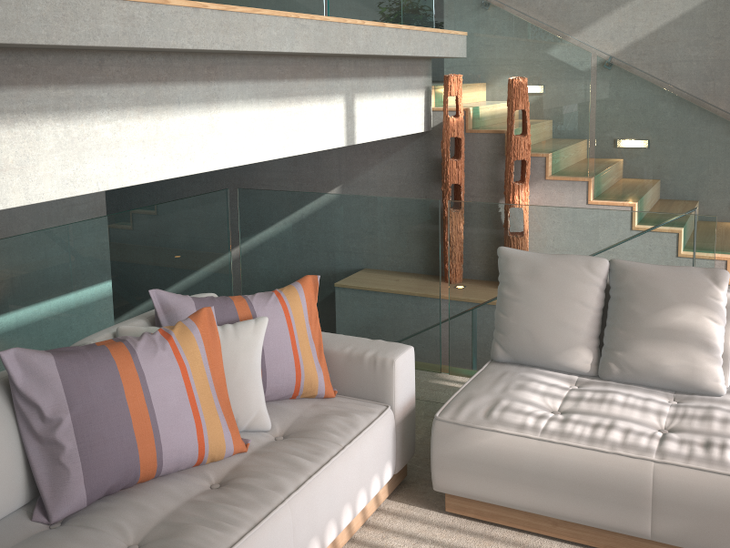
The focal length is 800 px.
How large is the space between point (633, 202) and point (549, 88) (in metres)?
1.06

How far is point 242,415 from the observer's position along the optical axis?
291cm

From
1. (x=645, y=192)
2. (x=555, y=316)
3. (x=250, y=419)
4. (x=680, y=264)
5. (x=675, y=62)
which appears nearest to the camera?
(x=250, y=419)

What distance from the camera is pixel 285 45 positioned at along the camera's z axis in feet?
12.7

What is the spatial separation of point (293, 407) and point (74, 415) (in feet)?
3.00

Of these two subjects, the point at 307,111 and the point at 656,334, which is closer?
the point at 656,334

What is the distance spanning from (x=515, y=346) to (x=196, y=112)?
183 centimetres

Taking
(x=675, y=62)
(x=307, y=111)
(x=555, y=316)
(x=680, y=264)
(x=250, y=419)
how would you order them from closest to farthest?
(x=250, y=419)
(x=555, y=316)
(x=680, y=264)
(x=307, y=111)
(x=675, y=62)

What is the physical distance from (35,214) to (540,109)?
12.0 ft

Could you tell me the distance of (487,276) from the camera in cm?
431

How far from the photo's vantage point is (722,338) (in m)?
3.19

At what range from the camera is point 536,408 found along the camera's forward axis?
123 inches

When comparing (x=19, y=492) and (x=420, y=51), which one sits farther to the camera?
(x=420, y=51)

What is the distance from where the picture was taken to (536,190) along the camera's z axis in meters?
6.14

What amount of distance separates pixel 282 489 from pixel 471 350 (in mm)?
2082

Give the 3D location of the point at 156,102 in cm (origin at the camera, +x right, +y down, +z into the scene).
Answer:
(-93, -76, 352)

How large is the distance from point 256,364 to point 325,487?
1.73 ft

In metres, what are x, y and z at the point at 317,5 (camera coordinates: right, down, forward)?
(-0.27, -1.53, 4.48)

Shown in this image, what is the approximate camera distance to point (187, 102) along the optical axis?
371 cm

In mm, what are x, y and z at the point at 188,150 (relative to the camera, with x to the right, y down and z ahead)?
(-830, -581, 3757)

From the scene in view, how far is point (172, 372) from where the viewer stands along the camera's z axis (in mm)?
2612

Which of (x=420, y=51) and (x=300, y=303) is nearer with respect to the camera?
(x=300, y=303)

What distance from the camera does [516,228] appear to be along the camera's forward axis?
417 centimetres
